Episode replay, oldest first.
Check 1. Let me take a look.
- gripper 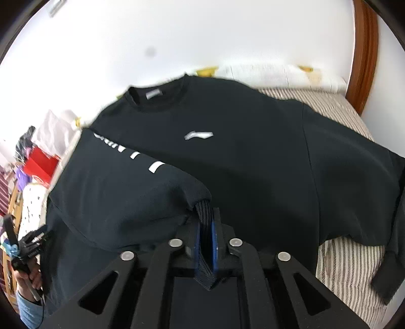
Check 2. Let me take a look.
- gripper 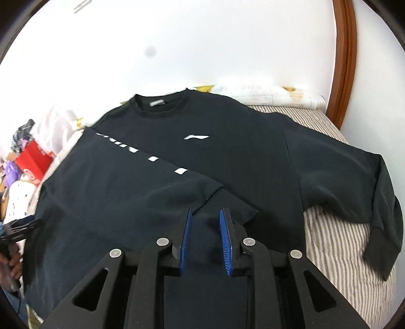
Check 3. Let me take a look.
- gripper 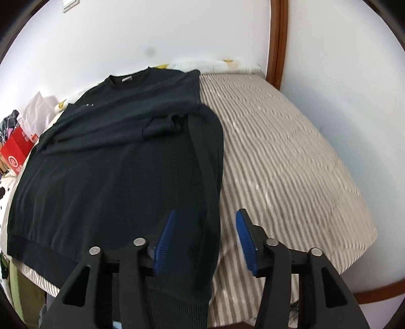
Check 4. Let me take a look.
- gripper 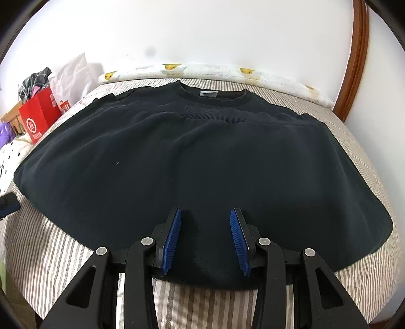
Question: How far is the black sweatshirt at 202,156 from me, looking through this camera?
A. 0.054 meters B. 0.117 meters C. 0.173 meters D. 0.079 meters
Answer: C.

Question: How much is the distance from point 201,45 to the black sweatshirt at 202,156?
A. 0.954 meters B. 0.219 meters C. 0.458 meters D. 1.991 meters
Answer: C.

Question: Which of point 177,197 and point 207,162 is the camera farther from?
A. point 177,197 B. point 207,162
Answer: B.

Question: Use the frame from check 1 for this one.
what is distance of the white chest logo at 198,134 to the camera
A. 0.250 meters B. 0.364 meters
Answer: A.

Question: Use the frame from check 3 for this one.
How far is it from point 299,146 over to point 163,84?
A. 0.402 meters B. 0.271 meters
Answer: A.

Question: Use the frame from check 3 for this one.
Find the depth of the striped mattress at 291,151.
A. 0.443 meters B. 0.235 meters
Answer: B.

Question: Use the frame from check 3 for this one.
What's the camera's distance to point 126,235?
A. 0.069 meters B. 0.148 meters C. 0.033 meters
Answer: B.

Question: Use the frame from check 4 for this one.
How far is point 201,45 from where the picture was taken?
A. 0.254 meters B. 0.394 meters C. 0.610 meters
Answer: B.

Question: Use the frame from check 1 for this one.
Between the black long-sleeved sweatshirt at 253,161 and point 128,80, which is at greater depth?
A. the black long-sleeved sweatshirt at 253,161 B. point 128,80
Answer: B.

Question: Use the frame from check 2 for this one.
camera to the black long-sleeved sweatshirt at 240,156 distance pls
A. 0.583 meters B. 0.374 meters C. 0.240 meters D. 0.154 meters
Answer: C.

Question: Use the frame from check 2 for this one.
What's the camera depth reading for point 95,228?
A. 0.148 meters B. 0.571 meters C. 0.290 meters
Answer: A.

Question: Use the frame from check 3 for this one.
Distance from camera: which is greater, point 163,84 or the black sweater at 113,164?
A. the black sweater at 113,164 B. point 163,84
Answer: B.

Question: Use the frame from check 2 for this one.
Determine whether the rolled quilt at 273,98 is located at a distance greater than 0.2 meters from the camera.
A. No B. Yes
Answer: B.

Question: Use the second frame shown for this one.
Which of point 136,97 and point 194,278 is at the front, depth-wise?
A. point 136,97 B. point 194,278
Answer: B.

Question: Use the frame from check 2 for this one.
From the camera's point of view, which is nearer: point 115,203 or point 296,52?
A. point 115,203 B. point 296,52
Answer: A.

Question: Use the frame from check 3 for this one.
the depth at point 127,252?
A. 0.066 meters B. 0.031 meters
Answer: A.

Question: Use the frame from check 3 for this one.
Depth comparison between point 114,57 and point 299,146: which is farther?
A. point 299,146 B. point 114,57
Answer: B.

